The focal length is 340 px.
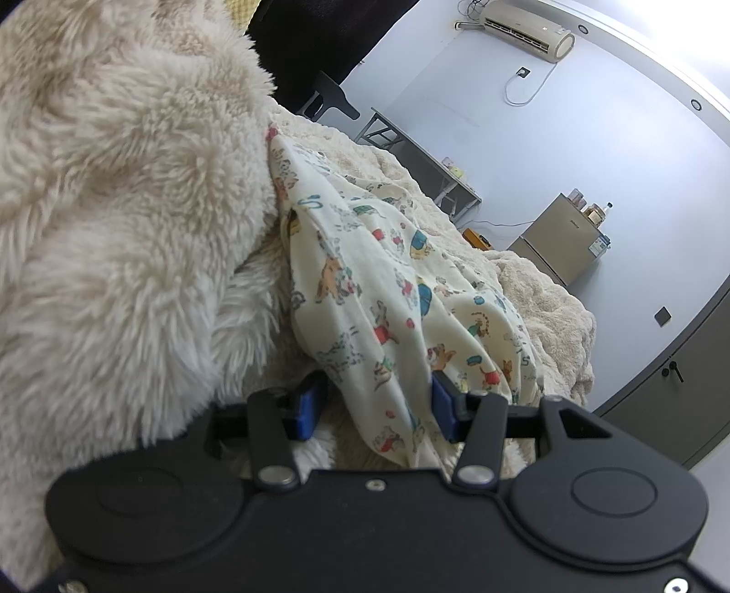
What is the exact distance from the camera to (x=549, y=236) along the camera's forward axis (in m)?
1.551

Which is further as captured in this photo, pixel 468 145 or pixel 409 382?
pixel 468 145

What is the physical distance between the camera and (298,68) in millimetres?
1772

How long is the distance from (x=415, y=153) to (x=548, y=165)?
940 mm

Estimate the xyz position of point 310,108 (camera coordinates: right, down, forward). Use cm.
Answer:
(-42.3, -118.7, 184.6)

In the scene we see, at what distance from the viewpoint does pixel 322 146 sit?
3.242 feet

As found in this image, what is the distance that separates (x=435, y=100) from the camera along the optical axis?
2.386 m

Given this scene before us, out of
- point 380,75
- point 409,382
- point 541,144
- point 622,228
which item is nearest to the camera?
point 409,382

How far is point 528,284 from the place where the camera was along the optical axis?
76.1cm

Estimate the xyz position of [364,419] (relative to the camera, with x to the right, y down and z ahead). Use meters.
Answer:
(-0.005, 0.046, 0.124)

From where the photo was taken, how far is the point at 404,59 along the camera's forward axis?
226.1 centimetres

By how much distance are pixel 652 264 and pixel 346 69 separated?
2.346 m

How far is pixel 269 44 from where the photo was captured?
154.6 cm

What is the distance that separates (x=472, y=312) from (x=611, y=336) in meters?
1.922

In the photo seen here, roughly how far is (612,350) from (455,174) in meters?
1.476

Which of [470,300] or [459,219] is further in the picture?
[459,219]

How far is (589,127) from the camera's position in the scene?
170.9cm

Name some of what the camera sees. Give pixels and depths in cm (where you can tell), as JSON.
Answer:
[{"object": "small fridge", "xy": [564, 236], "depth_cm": 150.7}, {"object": "printed garment", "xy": [388, 300]}, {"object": "fluffy cream blanket", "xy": [114, 192]}, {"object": "air conditioner", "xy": [530, 34], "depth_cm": 178.9}]
